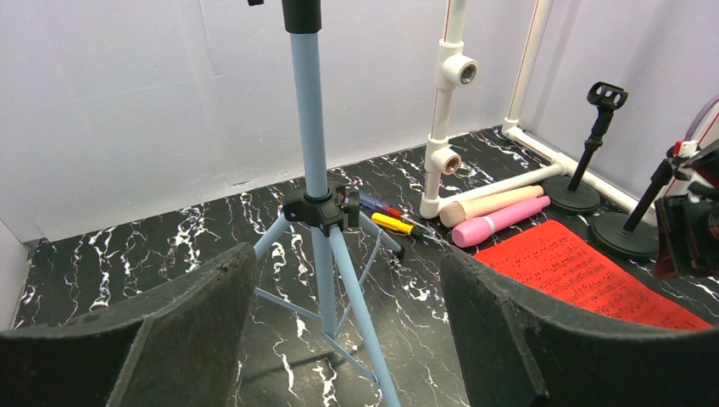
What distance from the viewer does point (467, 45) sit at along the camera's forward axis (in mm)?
845

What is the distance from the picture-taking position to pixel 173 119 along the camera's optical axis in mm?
664

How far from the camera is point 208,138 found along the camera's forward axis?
28.01 inches

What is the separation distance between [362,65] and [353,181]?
0.242 metres

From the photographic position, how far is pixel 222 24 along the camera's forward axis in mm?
613

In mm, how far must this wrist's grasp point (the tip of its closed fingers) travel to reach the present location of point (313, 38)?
159

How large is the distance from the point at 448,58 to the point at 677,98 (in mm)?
505

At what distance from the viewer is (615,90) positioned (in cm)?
60.2

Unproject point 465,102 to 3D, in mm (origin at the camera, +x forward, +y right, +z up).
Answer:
(935, 287, 268)

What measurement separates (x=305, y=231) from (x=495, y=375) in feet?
1.974

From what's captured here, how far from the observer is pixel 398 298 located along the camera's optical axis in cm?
56.7

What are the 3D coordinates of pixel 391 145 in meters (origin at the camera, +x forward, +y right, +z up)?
(0.900, 0.094, 0.151)

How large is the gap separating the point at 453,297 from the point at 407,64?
0.763m

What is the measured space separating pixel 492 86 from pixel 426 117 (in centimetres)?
20.4

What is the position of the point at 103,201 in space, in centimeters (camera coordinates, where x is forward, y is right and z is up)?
(68.7, -47.3, 1.1)

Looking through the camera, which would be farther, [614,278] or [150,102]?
[150,102]

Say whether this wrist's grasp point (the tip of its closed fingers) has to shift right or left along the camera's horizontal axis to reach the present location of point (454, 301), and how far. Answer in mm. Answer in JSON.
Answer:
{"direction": "right", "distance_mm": 38}

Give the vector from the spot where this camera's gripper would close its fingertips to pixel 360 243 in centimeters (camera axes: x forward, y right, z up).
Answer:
(50.8, 1.7, -4.8)

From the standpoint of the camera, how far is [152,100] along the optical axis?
0.632 meters

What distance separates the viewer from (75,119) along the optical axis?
597 millimetres

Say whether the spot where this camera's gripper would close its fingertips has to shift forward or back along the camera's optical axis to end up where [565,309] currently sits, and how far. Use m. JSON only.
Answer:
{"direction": "back", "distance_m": 0.067}

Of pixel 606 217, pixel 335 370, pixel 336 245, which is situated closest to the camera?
pixel 336 245

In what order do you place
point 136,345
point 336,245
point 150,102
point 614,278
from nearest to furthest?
point 136,345
point 336,245
point 614,278
point 150,102

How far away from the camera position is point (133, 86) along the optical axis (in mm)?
608

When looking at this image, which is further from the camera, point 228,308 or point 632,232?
point 632,232

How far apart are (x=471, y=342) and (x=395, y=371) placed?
1.332 ft
